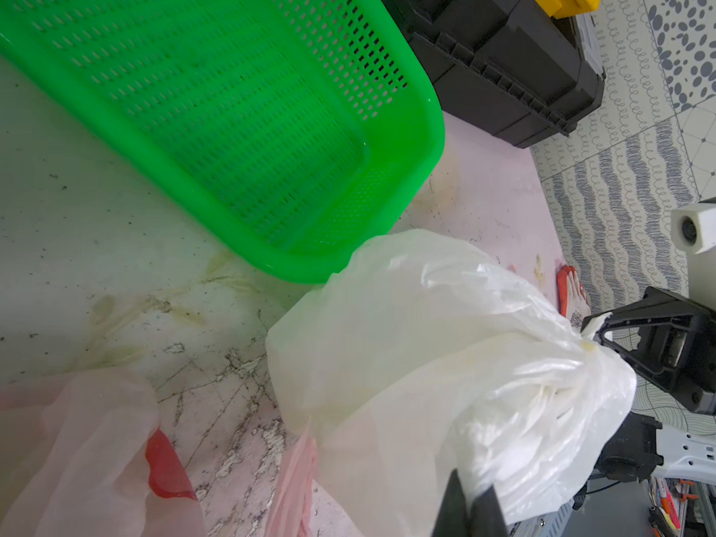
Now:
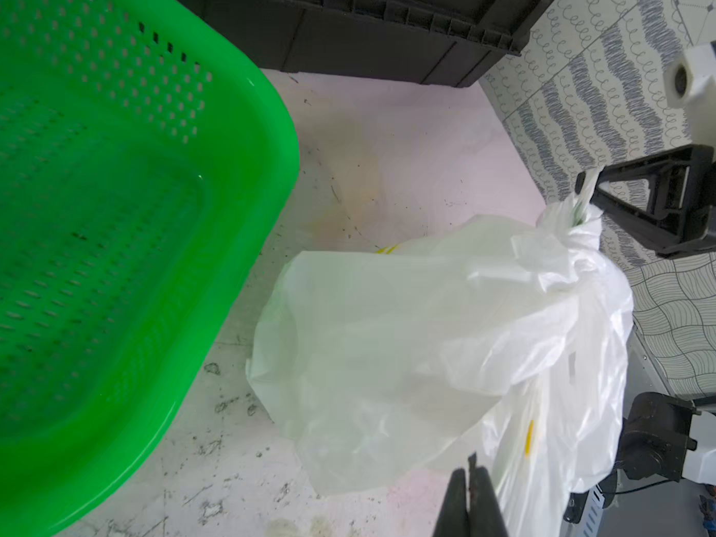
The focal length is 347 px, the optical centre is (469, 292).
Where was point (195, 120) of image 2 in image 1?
[379, 108]
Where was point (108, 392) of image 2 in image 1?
[297, 248]
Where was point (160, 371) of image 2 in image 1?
[367, 228]
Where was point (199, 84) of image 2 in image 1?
[395, 88]
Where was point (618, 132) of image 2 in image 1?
[627, 210]
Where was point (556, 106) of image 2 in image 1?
[583, 181]
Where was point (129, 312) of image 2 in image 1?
[311, 208]
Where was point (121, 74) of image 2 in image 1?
[350, 69]
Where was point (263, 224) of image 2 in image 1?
[423, 173]
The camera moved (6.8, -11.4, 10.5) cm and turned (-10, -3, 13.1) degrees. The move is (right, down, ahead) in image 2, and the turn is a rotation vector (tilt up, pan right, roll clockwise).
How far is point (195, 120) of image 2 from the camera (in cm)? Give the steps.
Same point in image 1: (379, 108)
Lens distortion: small, but non-square pixels can throw off triangulation
Depth by eye ≈ 24.7 cm
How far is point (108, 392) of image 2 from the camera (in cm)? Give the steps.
Same point in image 1: (297, 248)
Lens distortion: small
Corrected for the turn = (297, 248) rotated by (10, 3, -13.1) degrees = (302, 226)
Shift in x = 302 - 108 = 194 px
Pixels from centre = 302 - 469 = -167 px
Depth = (focal length · move right - pixels from centre · move ahead) / shift = (347 · 6.8 - (-167) · 10.5) / 194 = (2359.6 - (-1753.5)) / 194 = 4113.1 / 194 = 21.2 cm
